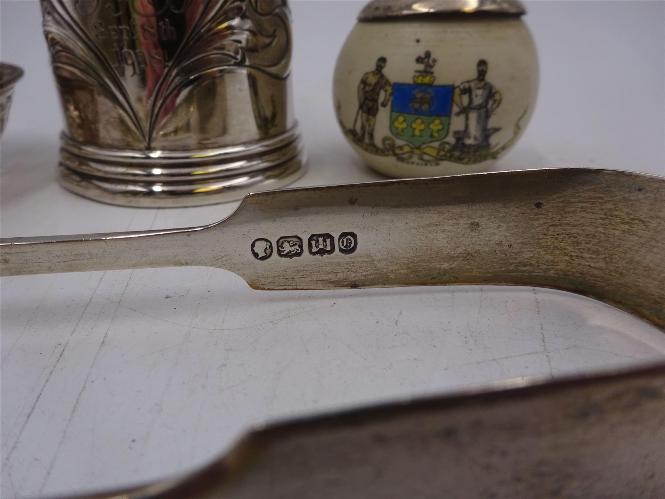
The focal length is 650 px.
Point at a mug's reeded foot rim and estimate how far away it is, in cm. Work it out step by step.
Pixel: (180, 172)
Opposite edges: (58, 178), (306, 168)
Size in the image = sqrt((306 - 58)^2 + (178 - 168)^2) = 248 px
Real size ≈ 6.0 cm
Depth = focal length * real size / size in the image = 650 * 6.0 / 248 = 15.7 cm
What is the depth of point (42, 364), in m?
0.108
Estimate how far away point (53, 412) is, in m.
0.100
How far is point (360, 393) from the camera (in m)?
0.102
